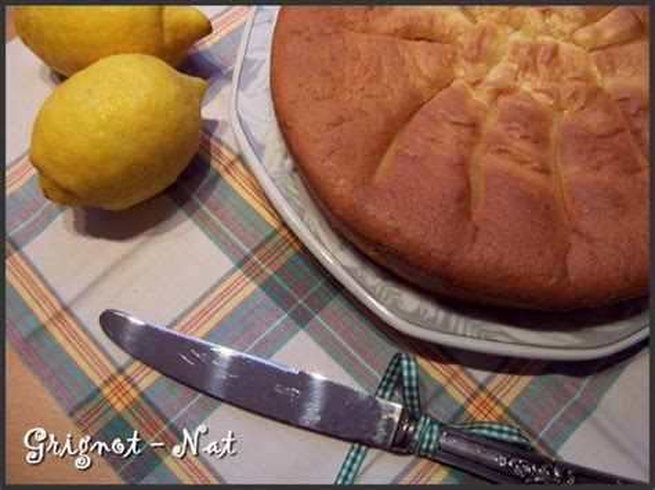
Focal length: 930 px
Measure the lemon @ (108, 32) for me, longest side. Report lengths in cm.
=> 8.6 cm.
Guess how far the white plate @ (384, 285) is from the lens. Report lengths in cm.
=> 39.9 cm.
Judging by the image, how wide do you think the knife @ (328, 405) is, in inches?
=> 0.8 in.
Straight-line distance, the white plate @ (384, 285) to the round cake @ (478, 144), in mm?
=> 72 mm.
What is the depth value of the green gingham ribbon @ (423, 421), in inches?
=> 15.6 in.
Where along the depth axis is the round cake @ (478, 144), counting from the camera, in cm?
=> 38.8 cm.
